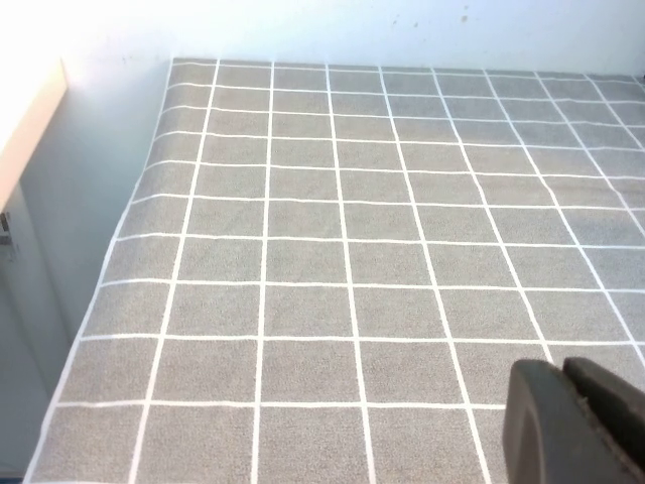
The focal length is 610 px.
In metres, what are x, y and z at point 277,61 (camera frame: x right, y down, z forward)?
(-0.038, -0.178, 0.576)

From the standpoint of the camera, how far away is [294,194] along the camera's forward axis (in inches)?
16.42

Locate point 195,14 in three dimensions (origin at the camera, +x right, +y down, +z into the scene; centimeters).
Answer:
(-10.9, -20.9, 54.3)

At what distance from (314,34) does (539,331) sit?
1.163 ft

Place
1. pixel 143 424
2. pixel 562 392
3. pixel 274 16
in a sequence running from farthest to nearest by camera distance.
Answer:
pixel 274 16
pixel 143 424
pixel 562 392

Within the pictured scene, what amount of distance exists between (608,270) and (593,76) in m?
0.303

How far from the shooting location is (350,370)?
0.998 feet

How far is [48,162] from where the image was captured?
2.084 feet

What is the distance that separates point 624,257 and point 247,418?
0.259m

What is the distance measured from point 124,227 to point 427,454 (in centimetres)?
22.8

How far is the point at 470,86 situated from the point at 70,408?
0.443 m

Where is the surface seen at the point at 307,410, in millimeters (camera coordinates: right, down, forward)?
(-5, 75, 285)

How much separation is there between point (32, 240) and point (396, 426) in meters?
0.523

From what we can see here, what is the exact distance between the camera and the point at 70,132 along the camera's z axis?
2.013 feet

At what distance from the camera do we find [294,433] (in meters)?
0.275

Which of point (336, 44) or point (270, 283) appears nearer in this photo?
point (270, 283)

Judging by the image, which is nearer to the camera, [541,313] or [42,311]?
[541,313]

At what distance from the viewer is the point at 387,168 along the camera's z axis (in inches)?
17.69

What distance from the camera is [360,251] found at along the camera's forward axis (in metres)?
0.375

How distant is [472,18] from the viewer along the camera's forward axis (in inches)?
22.13

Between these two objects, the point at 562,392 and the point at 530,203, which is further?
the point at 530,203

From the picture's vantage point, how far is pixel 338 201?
0.414m

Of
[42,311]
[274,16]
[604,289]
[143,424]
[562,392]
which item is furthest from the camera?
[42,311]
